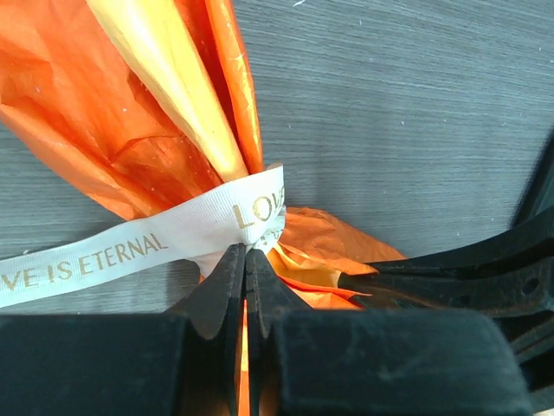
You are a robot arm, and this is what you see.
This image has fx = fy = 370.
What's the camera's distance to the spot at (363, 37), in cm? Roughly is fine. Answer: 26
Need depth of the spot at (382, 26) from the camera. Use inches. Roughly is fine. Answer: 10
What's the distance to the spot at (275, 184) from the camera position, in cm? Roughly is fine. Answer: 15
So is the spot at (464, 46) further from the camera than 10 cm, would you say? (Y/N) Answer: Y
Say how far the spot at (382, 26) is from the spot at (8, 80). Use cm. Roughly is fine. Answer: 23
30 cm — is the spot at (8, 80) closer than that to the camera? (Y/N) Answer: Y
